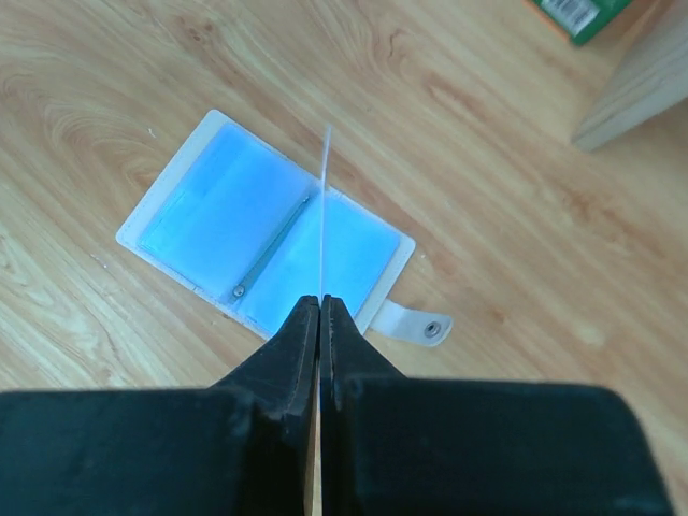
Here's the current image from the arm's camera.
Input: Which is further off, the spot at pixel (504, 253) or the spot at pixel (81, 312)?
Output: The spot at pixel (504, 253).
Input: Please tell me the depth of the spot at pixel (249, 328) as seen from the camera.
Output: 27.5 cm.
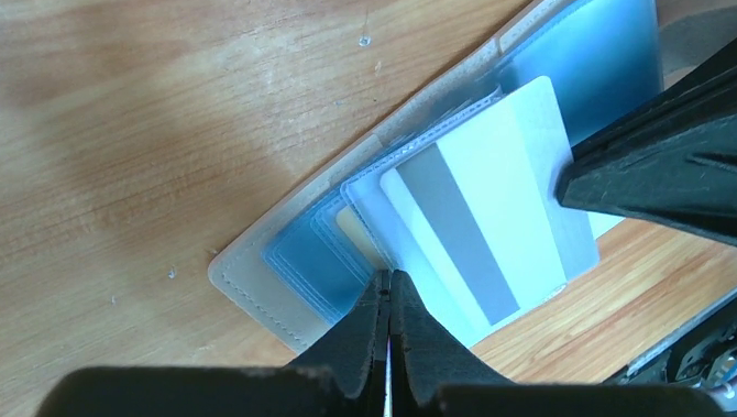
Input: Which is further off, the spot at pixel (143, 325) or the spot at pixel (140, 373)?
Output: The spot at pixel (143, 325).
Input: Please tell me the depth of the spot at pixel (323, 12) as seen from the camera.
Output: 11.1 cm.
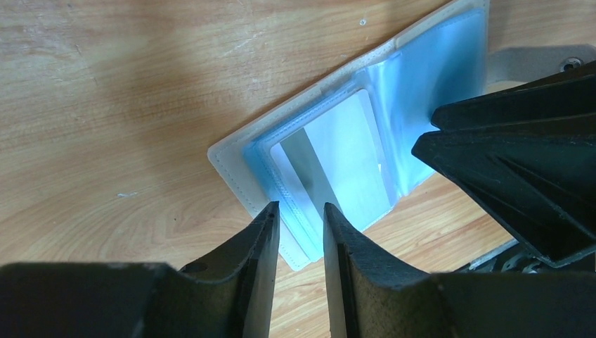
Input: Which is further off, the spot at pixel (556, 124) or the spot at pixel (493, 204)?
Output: The spot at pixel (493, 204).
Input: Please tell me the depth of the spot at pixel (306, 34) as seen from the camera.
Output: 12.7 cm.
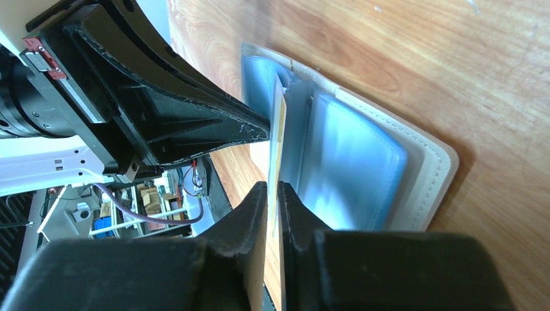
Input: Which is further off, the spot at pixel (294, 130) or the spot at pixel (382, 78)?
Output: The spot at pixel (294, 130).
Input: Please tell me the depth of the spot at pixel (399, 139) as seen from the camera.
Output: 10.0 cm.
